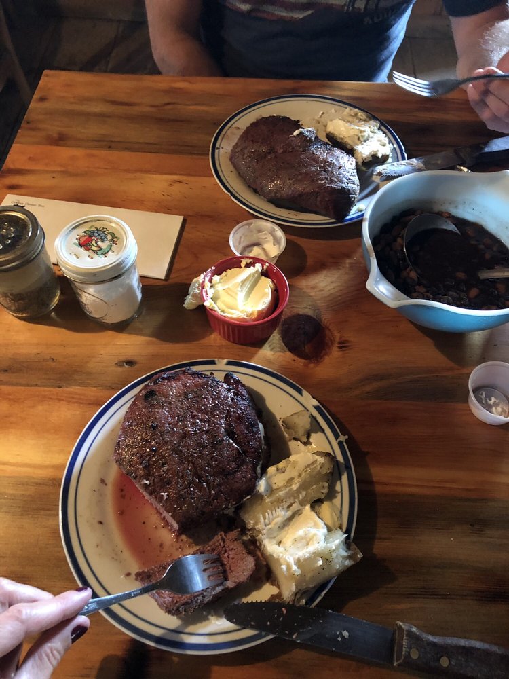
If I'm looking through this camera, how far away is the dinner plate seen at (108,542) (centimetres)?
Measured from the camera, the dinner plate seen at (108,542) is 52.8 cm away.
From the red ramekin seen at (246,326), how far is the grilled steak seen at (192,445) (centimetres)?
Taking depth into account, the red ramekin seen at (246,326) and the grilled steak seen at (192,445) are 13.1 cm apart.
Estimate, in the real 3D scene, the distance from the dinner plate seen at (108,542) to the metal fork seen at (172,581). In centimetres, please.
From the dinner plate seen at (108,542) to the metal fork seen at (172,581) it is 7.1 cm.
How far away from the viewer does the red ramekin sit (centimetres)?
From the viewpoint of this photo, the red ramekin is 60.7 cm away.
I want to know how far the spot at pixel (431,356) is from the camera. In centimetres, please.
Along the camera's viewing axis, the spot at pixel (431,356) is 64.5 cm out.
